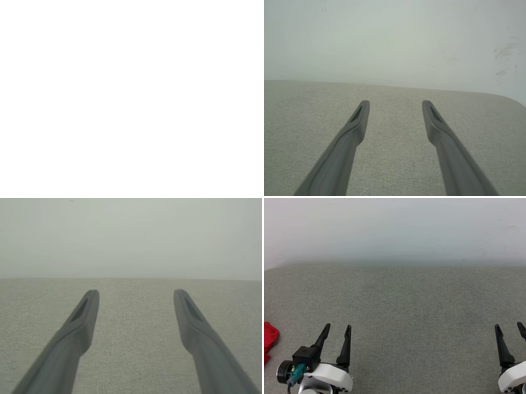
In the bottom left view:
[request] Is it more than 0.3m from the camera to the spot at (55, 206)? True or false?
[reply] True.
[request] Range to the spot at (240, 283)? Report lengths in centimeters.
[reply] 47.8cm.
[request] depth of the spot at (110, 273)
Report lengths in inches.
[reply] 25.0in.
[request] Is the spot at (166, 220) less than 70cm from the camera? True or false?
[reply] True.
